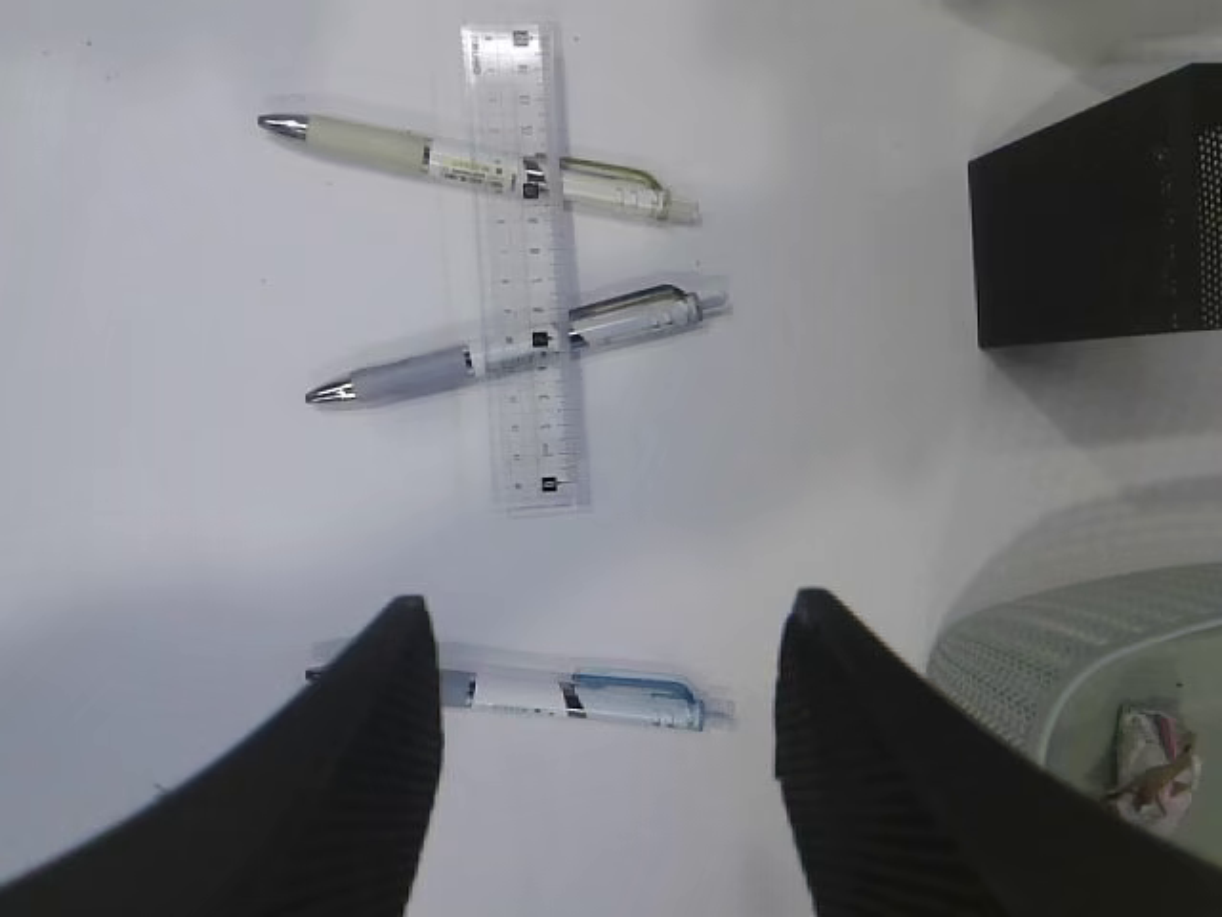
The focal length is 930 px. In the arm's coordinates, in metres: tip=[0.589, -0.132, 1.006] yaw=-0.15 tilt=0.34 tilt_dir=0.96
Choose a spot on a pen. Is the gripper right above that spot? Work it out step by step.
Pen: at (600, 186)
Spot straight below the gripper: (500, 421)
Error right in the image ~ 0.036 m
Error up in the image ~ 0.081 m
Image right, in the arm's axes = (cos(yaw), sin(yaw)) = (cos(-0.15), sin(-0.15)) = (0.989, -0.149)
Image up, in the arm's axes = (-sin(yaw), cos(yaw)) = (0.149, 0.989)
Move = error right * image right + error up * image up = 0.036 * (0.989, -0.149) + 0.081 * (0.149, 0.989) = (0.048, 0.075) m
Target = tip + move = (0.589, -0.132) + (0.048, 0.075) = (0.637, -0.057) m
Length of the move = sqrt(0.048**2 + 0.075**2) = 0.089 m
Lined up (within 0.02 m)? 0.089 >= 0.02, so no
